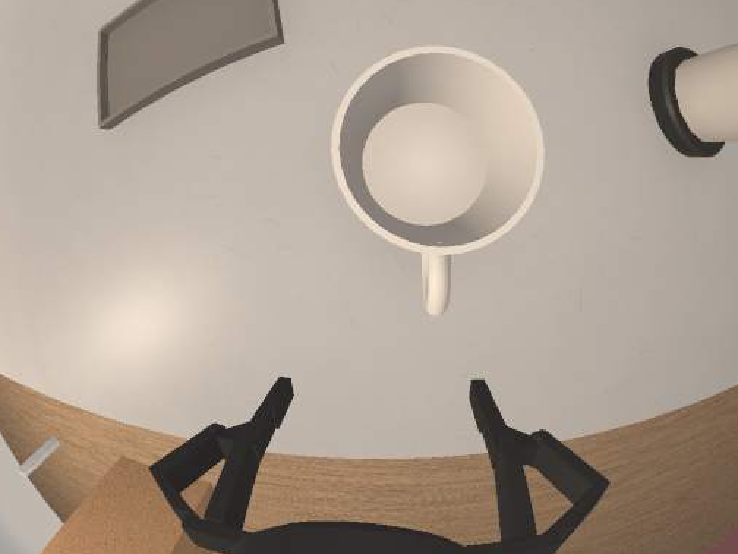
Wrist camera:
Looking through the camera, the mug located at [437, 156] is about 18 cm away.
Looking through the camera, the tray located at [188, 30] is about 17 cm away.
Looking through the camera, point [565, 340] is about 21 cm away.
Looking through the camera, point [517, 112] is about 11 cm away.
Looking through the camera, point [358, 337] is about 22 cm away.
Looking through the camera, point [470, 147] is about 18 cm away.
